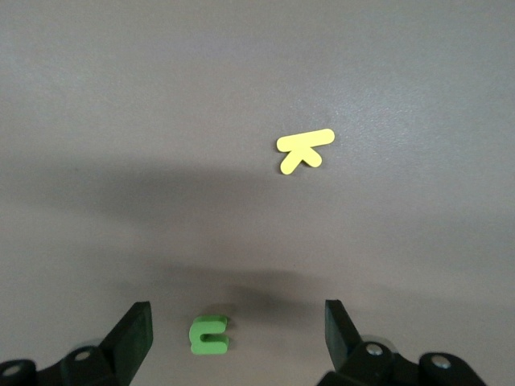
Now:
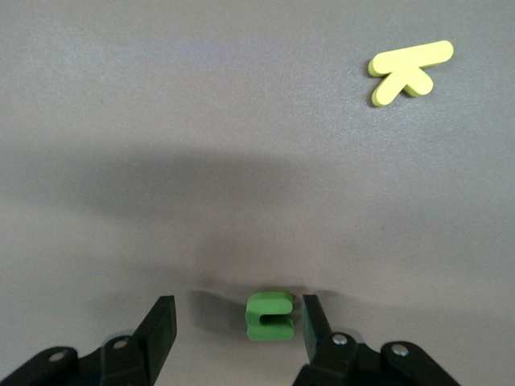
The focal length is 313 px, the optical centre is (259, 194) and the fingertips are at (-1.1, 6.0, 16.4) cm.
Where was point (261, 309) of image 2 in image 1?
[201, 329]
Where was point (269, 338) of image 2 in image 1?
[207, 352]
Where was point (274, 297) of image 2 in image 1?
[212, 320]
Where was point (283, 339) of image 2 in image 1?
[219, 354]
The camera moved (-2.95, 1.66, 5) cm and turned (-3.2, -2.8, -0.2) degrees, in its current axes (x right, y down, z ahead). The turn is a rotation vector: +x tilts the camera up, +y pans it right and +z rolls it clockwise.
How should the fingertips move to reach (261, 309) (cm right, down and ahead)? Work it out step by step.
In image 1: (201, 329)
Lens distortion: small
Corrected for the turn = (201, 329) rotated by (3.2, 2.8, 0.2) degrees = (217, 308)
Disparity in x = 217 − 261 = -44 px
Pixels from centre = 217 − 259 = -42 px
Depth = (focal length × move right − pixels from centre × move ahead) / disparity = (313 × (-2.95) − (-42) × 5) / (-44) = (-923.35 − (-210)) / (-44) = -713.35 / (-44) = 16.2 cm
Right of the camera = (x − centre x) × depth / focal length = (261 − 259) × 16.2 / 313 = 0.1 cm
Down from the camera = (y − centre y) × depth / focal length = (309 − 194) × 16.2 / 313 = 6.0 cm
From the fingertips = (right, down, depth) − fingertips = (0.1, 6.0, 16.2) − (-1.1, 6.0, 16.4) = (1.2, 0.0, -0.2) cm
Is that point where the fingertips would close? yes
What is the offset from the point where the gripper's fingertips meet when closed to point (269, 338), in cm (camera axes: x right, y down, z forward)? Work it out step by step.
In image 1: (207, 352)
Lens distortion: small
Corrected for the turn = (207, 352) rotated by (3.2, 2.8, 0.2) degrees = (223, 330)
Disparity in x = 223 − 269 = -46 px
Pixels from centre = 223 − 259 = -36 px
Depth = (focal length × move right − pixels from centre × move ahead) / disparity = (313 × (-2.95) − (-36) × 5) / (-46) = (-923.35 − (-180)) / (-46) = -743.35 / (-46) = 16.2 cm
Right of the camera = (x − centre x) × depth / focal length = (269 − 259) × 16.2 / 313 = 0.5 cm
Down from the camera = (y − centre y) × depth / focal length = (338 − 194) × 16.2 / 313 = 7.5 cm
From the fingertips = (right, down, depth) − fingertips = (0.5, 7.5, 16.2) − (-1.1, 6.0, 16.4) = (1.6, 1.5, -0.2) cm
Is that point where the fingertips would close? maybe
